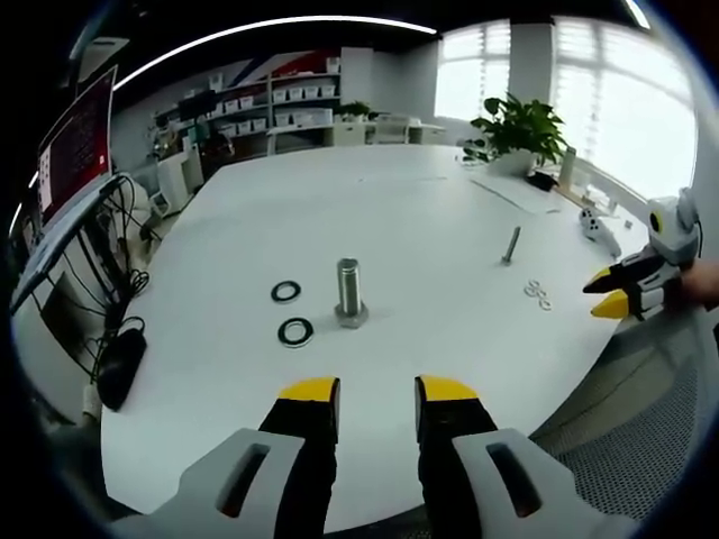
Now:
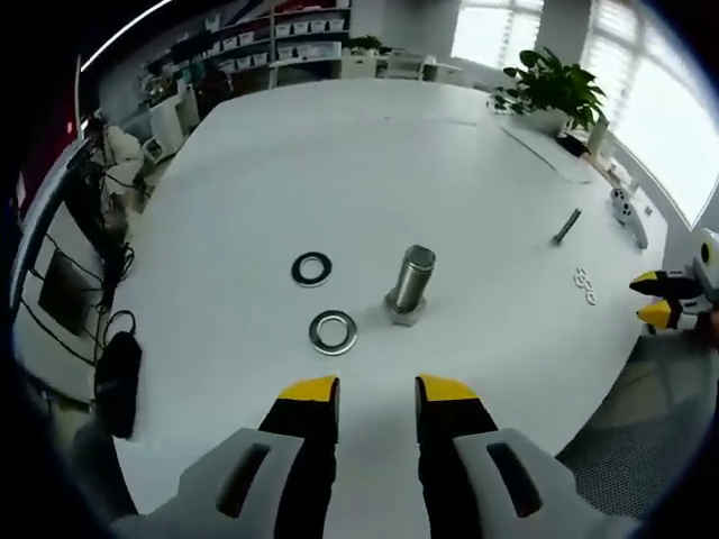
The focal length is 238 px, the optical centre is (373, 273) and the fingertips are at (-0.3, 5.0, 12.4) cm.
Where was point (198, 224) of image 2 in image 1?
[202, 261]
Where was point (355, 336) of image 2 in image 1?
[311, 335]
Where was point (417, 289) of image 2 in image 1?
[351, 291]
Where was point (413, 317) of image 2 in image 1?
[358, 320]
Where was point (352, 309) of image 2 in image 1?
[311, 316]
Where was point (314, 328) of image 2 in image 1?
[281, 330]
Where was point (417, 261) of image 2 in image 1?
[346, 266]
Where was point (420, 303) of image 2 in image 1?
[360, 307]
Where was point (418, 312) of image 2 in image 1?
[362, 317]
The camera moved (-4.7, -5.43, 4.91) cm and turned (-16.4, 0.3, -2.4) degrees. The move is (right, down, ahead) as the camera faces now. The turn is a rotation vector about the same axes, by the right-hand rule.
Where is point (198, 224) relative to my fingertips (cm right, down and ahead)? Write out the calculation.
Same point in image 1: (202, 261)
Lens distortion: too large to triangulate
Depth ~ 23.4 cm
Right of the camera ~ -21.9 cm
Down from the camera ~ -6.1 cm
From the fingertips = (right, down, depth) - fingertips = (-21.9, -6.1, 23.4) - (-0.3, 5.0, 12.4) = (-21.6, -11.1, 11.0) cm
Between the fingers? no
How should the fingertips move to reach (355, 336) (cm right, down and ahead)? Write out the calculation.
Same point in image 1: (311, 335)
Lens distortion: small
Without the rotation = (311, 335) rotated by (16.4, -0.3, 2.4) degrees = (311, 263)
Parallax in y = 263 - 336 = -73 px
Pixels from centre = 263 - 273 = -10 px
Depth = (focal length * move down - pixels from centre * move ahead) / parallax = (238 * (-5.43) - (-10) * 4.91) / (-73) = (-1292.34 - (-49.1)) / (-73) = -1243.24 / (-73) = 17.0 cm
Right of the camera = (x - centre x) * depth / focal length = (355 - 373) * 17.0 / 238 = -1.3 cm
Down from the camera = (y - centre y) * depth / focal length = (336 - 273) * 17.0 / 238 = 4.5 cm
From the fingertips = (right, down, depth) - fingertips = (-1.3, 4.5, 17.0) - (-0.3, 5.0, 12.4) = (-1.0, -0.5, 4.6) cm
Between the fingers? no
